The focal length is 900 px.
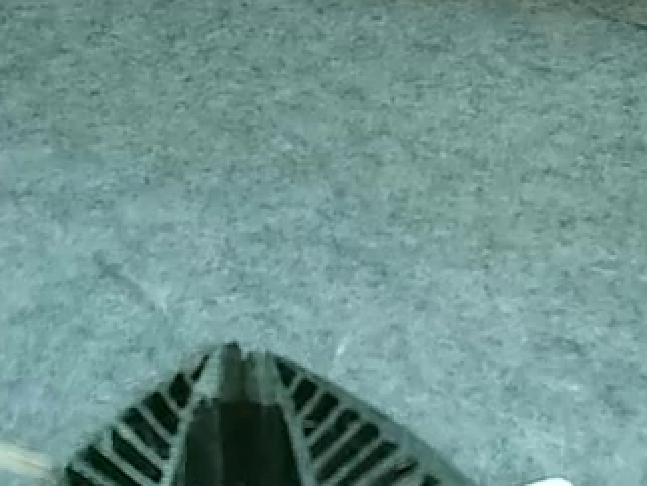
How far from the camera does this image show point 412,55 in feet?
1.049

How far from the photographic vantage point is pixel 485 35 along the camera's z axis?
325 mm

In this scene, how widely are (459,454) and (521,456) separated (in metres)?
0.015

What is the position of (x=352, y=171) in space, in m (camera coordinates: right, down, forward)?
(0.009, -0.023, 0.285)

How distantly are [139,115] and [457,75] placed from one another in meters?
0.110

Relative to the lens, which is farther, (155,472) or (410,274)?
(410,274)

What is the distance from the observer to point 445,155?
0.940 feet

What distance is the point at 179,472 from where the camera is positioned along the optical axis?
0.345 feet

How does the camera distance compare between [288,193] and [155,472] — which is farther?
[288,193]

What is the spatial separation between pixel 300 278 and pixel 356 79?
8.8 cm

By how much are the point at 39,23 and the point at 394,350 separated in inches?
7.95

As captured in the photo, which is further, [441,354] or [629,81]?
[629,81]

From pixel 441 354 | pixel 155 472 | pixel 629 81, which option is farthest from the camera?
pixel 629 81

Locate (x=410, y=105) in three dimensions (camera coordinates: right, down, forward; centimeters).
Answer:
(2.9, -4.6, 30.3)

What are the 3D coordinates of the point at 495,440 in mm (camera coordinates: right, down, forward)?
(42, 48, 223)

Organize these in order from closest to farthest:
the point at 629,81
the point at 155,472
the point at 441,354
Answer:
1. the point at 155,472
2. the point at 441,354
3. the point at 629,81

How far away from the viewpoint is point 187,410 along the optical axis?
0.371 ft

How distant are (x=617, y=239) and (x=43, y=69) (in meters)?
0.208

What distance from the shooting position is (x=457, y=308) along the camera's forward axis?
0.249 meters

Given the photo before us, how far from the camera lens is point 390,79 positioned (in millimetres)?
312

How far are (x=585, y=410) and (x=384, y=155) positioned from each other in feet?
0.339

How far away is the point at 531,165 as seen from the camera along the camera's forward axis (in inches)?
11.08

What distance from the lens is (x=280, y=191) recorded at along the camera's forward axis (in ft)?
0.924
